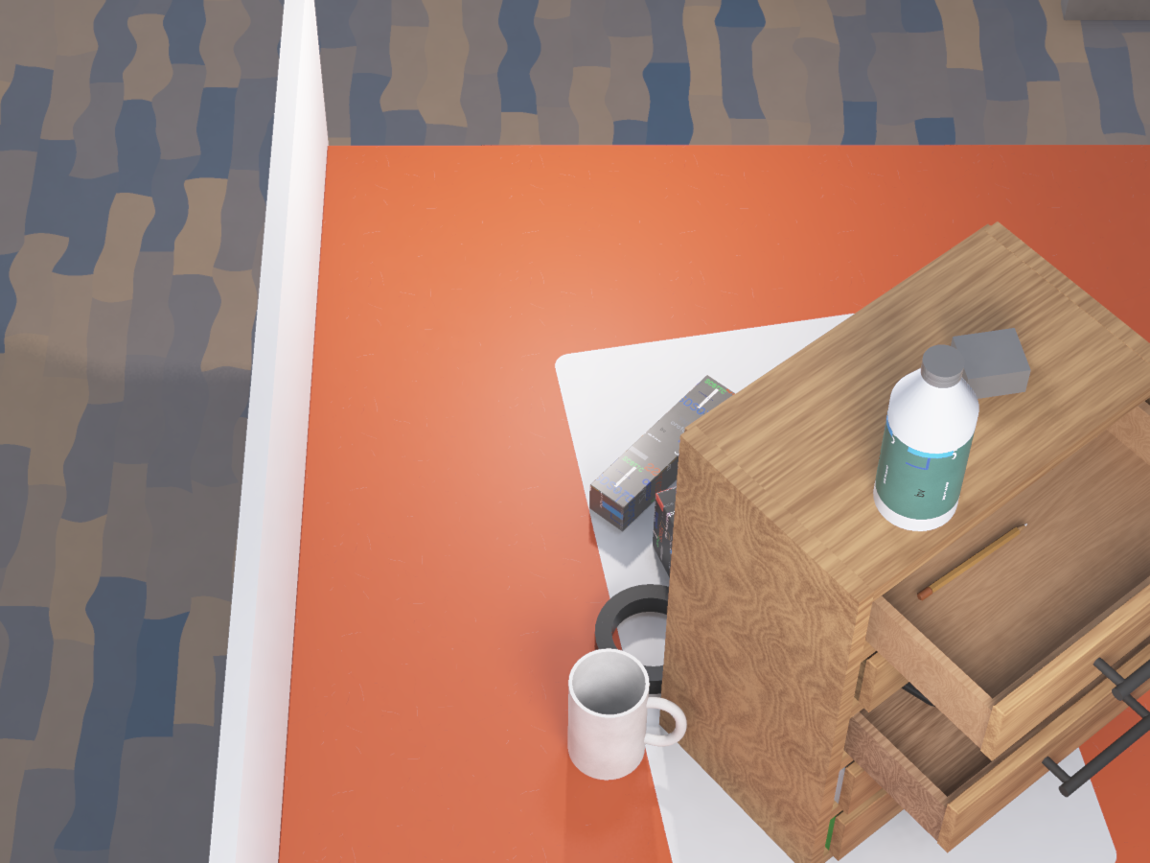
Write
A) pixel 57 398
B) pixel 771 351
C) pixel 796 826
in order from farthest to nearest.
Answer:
1. pixel 57 398
2. pixel 771 351
3. pixel 796 826

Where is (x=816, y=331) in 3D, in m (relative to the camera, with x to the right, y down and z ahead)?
(0.253, -0.105, 2.556)

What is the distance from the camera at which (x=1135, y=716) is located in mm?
2279

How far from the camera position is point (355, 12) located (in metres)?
3.709

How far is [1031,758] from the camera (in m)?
1.967

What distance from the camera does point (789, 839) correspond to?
216.6 cm

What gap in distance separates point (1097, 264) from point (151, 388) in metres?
1.304

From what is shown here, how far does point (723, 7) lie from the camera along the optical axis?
372.4 centimetres

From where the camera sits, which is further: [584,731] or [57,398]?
[57,398]

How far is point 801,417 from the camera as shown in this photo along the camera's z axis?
6.324 feet

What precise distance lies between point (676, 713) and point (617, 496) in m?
0.278

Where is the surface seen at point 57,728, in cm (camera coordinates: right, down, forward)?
(-62.3, 35.8, 295.2)

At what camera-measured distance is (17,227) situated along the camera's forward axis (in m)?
3.439

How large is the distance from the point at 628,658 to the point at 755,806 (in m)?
0.175

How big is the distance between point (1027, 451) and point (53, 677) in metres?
1.498

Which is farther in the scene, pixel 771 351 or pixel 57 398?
pixel 57 398

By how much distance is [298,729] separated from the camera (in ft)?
7.422
